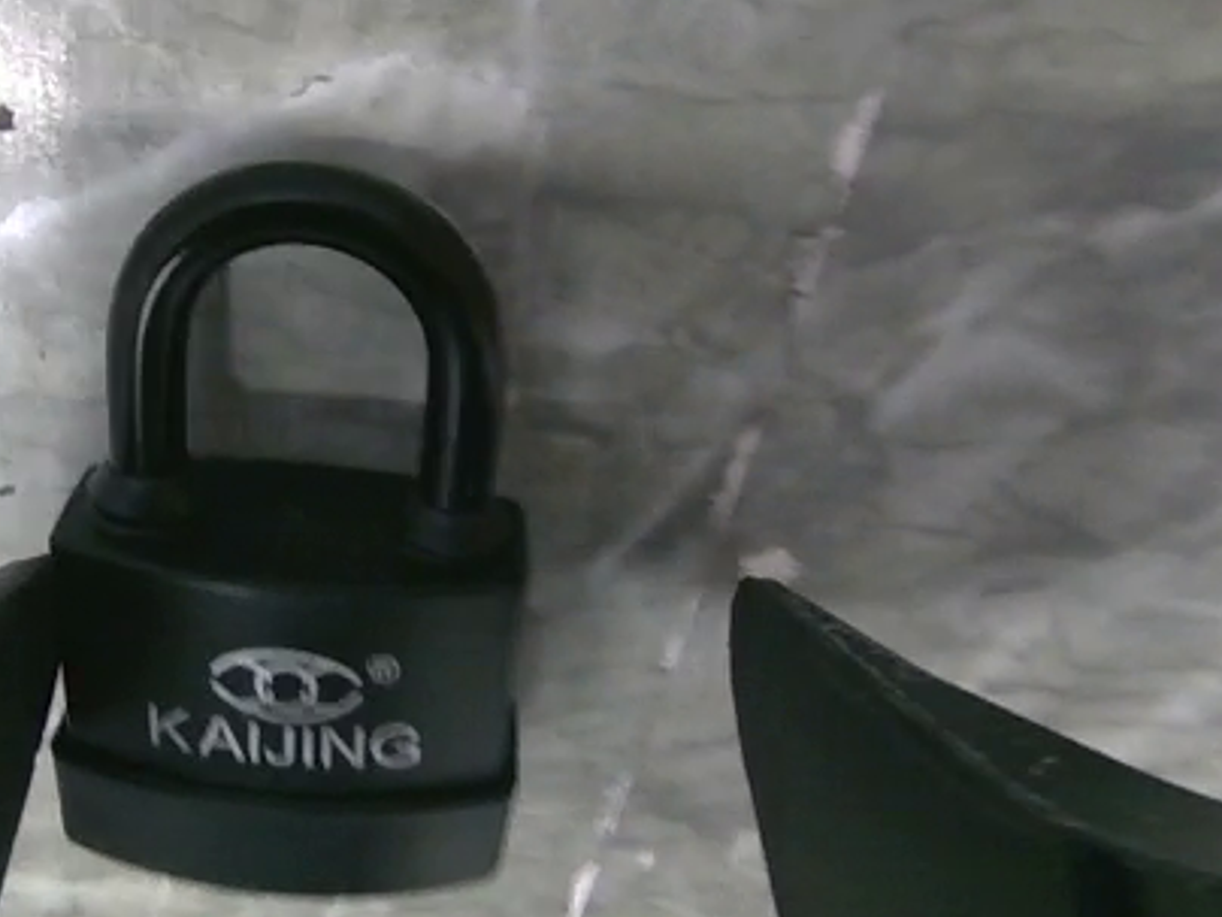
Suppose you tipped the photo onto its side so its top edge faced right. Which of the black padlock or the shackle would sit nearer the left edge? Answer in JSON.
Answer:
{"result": "the black padlock"}
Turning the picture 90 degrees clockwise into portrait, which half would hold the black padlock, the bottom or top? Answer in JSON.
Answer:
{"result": "top"}
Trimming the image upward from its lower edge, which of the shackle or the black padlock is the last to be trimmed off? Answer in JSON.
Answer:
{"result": "the shackle"}
